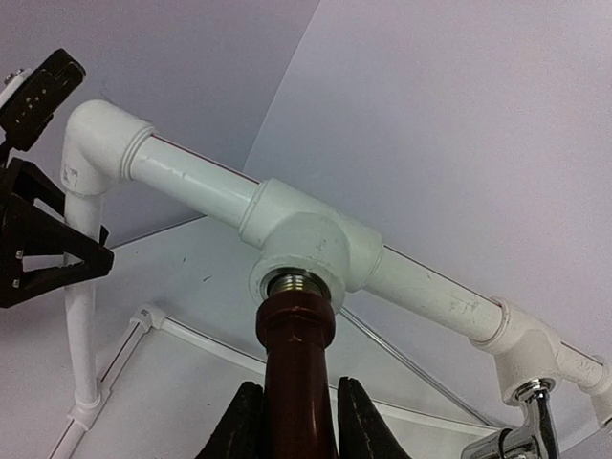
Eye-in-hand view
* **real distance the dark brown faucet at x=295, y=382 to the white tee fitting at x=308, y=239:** 61 millimetres.
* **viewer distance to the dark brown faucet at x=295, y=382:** 82 millimetres.
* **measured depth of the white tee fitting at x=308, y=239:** 130 millimetres.
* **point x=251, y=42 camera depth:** 539 millimetres.
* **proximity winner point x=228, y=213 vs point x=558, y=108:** Point x=228, y=213.
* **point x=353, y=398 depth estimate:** 80 millimetres.
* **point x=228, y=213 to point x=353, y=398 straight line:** 100 millimetres.
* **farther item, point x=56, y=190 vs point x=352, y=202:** Point x=352, y=202.
